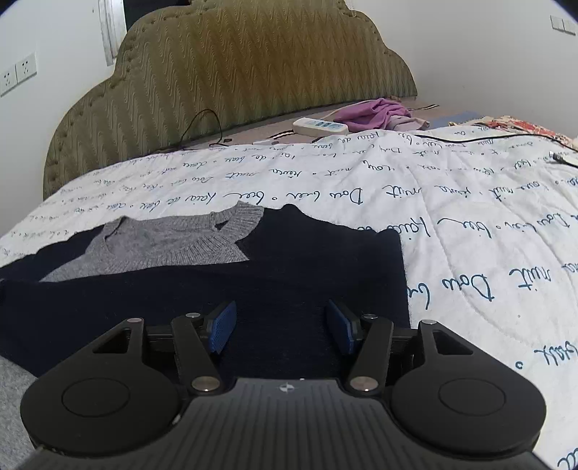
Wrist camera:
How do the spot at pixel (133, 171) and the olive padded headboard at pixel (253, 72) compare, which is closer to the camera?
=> The spot at pixel (133, 171).
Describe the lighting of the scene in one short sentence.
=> The scene is brightly and fairly evenly lit.
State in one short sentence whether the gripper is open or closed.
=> The gripper is open, with a wide gap between its two fingers.
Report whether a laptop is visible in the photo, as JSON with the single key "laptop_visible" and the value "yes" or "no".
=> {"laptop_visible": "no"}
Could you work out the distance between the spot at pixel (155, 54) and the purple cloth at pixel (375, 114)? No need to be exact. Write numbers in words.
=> Seventy-three centimetres.
